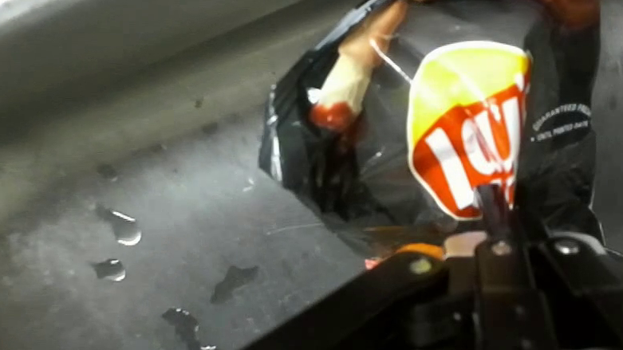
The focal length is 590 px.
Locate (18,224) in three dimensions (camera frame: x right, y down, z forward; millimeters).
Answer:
(-123, 21, 271)

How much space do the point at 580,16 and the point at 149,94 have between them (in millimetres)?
166

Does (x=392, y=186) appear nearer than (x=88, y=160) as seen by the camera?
Yes

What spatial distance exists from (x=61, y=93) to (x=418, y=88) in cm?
14.6

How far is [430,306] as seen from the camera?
4.65 inches

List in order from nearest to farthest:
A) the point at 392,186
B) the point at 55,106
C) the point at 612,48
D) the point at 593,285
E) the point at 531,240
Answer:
the point at 593,285 < the point at 531,240 < the point at 392,186 < the point at 612,48 < the point at 55,106

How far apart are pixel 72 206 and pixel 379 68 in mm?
170

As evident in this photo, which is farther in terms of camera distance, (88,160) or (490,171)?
(88,160)

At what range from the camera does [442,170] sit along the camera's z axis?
154 mm

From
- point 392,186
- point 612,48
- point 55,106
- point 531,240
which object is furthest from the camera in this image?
point 55,106

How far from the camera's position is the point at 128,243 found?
27.0cm

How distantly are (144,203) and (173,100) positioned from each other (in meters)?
0.049

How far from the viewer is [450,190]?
0.154m

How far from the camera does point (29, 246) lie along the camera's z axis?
0.895ft

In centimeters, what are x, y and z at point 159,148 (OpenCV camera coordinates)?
(-6.2, -1.1, 25.5)

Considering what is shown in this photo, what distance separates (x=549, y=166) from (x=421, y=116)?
4.2 cm

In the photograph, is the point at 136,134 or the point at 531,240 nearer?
the point at 531,240

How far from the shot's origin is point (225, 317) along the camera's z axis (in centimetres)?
26.9

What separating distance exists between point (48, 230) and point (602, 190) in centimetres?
23.2

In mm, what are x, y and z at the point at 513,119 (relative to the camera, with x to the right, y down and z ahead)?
(52, -14, 145)

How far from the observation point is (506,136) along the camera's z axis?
14.6 cm

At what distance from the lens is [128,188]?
0.263 meters

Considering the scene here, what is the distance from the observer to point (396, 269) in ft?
0.386
